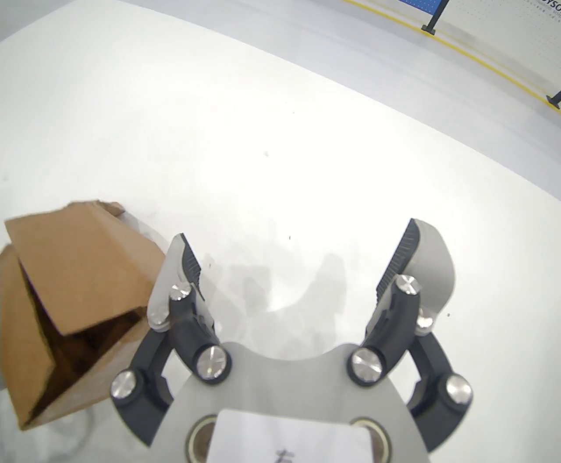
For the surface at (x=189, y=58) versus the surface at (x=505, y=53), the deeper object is the surface at (x=505, y=53).
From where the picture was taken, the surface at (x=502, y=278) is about 23 cm away.
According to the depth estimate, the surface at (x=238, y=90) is 29 cm from the camera.
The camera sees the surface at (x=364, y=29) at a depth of 188 cm.
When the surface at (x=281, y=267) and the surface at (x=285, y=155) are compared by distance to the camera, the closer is the surface at (x=281, y=267).
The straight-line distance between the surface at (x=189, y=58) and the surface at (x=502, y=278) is 51 cm.
